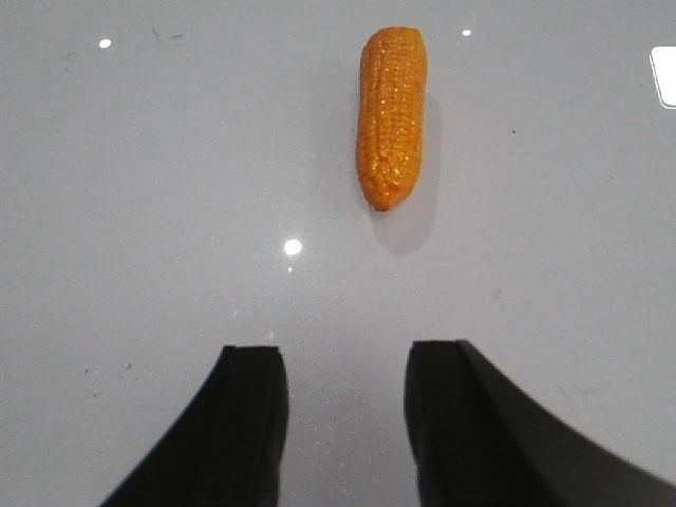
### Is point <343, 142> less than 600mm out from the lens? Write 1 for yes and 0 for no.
1

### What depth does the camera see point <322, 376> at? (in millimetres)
266mm

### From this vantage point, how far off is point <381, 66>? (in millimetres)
325mm

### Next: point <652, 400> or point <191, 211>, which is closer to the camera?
Point <652, 400>

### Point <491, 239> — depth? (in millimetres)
299mm

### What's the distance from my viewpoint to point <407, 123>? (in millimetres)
303mm

